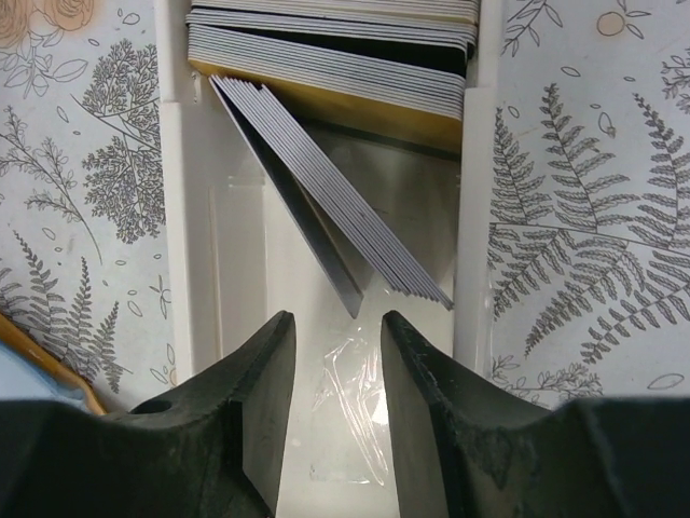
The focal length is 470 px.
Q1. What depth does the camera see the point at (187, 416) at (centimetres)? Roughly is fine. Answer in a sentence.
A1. In camera coordinates, the point at (187, 416) has a depth of 7 centimetres.

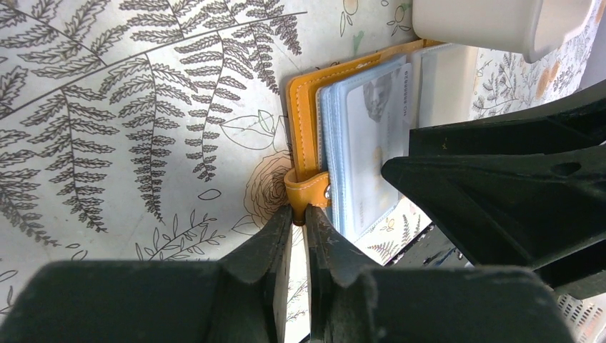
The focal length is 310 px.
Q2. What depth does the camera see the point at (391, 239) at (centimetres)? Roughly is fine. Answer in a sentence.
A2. In camera coordinates, the point at (391, 239) has a depth of 24 centimetres.

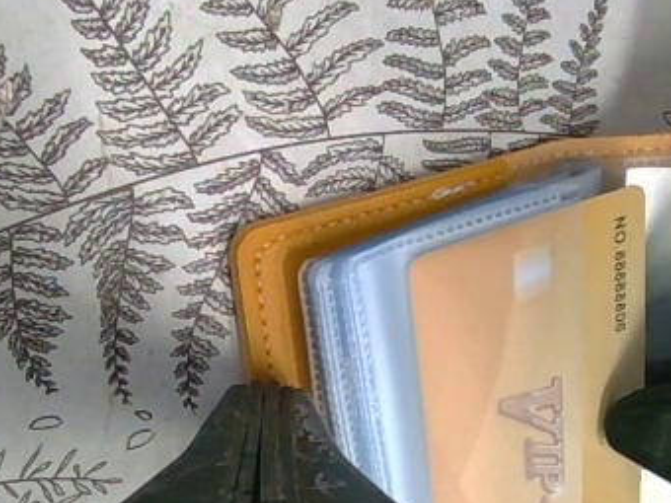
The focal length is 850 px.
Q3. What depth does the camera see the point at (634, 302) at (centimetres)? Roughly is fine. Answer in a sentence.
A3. In camera coordinates, the point at (634, 302) has a depth of 17 centimetres.

